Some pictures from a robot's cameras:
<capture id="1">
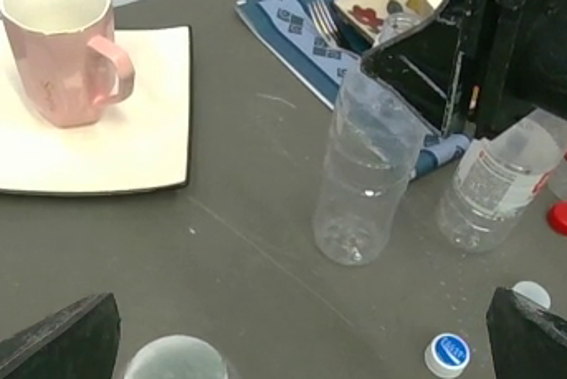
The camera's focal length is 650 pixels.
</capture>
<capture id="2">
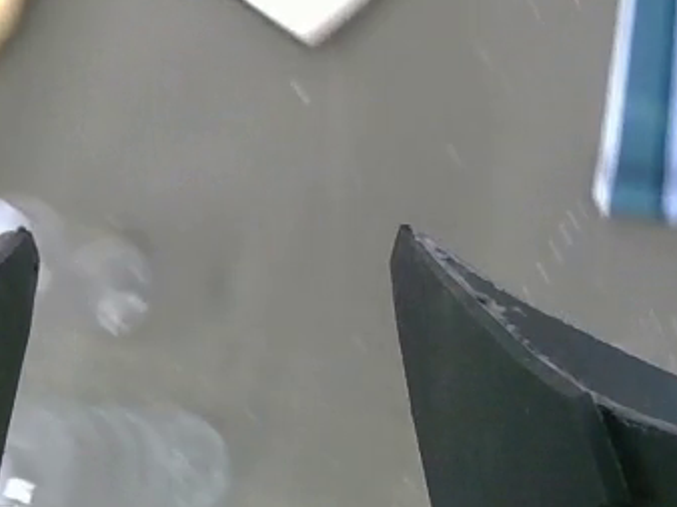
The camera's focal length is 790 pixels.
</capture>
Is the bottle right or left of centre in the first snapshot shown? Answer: right
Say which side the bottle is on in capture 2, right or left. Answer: left
